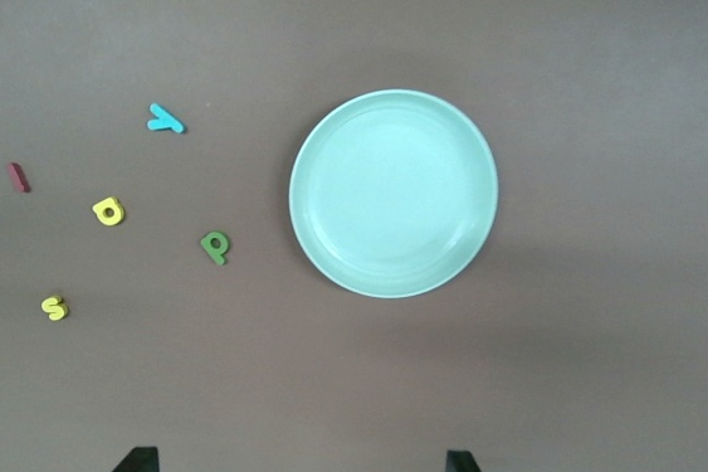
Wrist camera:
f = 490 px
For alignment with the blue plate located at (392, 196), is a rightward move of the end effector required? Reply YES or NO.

YES

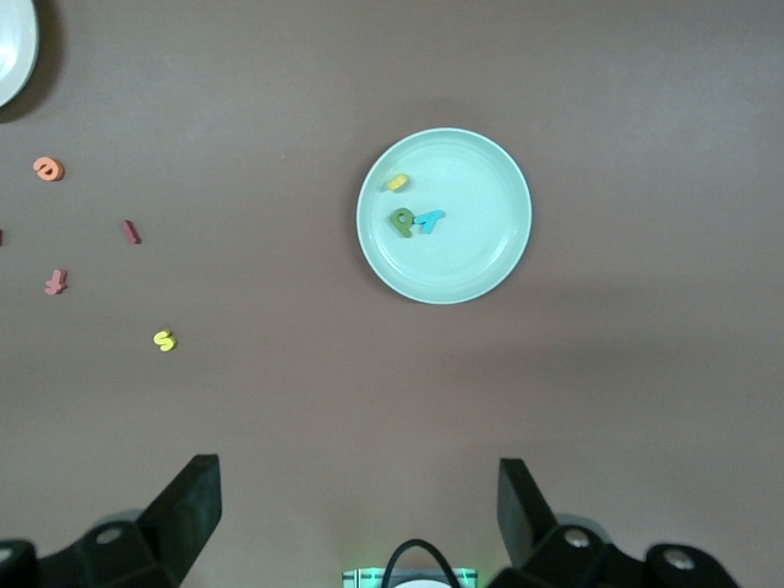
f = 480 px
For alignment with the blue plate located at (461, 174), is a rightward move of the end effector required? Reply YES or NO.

YES

